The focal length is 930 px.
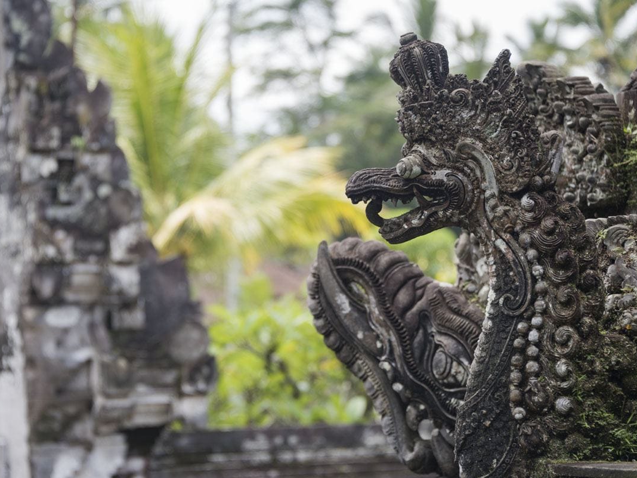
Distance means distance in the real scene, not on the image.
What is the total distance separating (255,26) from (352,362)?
90.3 feet

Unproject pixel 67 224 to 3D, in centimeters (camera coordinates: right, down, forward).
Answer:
(-170, -10, 628)

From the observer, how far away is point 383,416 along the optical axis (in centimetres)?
363

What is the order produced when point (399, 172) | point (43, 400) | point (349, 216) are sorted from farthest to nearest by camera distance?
point (349, 216)
point (43, 400)
point (399, 172)

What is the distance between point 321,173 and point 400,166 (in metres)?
13.0

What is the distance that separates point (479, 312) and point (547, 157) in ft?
2.32

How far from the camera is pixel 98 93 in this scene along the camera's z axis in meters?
6.53

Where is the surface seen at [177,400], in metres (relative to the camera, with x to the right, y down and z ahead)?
(-1.11, 1.27, 7.35)

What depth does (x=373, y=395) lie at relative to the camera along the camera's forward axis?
366cm

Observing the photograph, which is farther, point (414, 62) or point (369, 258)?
point (369, 258)

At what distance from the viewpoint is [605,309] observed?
3088 mm

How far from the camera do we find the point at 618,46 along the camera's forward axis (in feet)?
82.8

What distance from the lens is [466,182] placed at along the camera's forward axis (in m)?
3.06

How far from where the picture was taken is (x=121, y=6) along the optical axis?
1645 centimetres

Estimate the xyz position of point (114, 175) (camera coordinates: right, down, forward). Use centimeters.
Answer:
(-142, -44, 648)

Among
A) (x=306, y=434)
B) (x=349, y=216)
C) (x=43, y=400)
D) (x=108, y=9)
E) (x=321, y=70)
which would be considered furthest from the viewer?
(x=321, y=70)

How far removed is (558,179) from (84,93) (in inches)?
155

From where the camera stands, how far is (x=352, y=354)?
3.70 m

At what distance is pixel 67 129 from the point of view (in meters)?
6.50

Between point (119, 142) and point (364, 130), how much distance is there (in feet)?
49.4

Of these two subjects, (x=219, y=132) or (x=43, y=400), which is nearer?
(x=43, y=400)

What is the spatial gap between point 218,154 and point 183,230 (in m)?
2.54

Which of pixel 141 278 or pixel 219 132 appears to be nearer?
pixel 141 278
